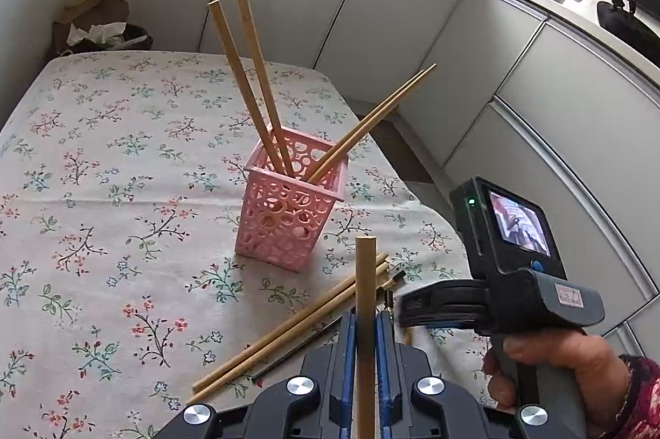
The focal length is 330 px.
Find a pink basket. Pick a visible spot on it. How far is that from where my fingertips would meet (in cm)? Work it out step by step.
Where the fingertips would meet: at (367, 328), depth ~ 13.1 cm
Pink basket: at (285, 212), depth ~ 25.0 cm
Forward = object depth - fingertip depth = 25.0 - 13.1 = 11.9 cm
Right of the fingertips ~ -6.3 cm
Down from the fingertips ~ -5.7 cm
Distance = sqrt(forward**2 + right**2 + down**2) = sqrt(11.9**2 + (-6.3)**2 + (-5.7)**2) = 14.6 cm
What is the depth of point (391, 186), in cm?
47.2
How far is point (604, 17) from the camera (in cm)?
67.4
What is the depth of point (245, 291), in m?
0.267
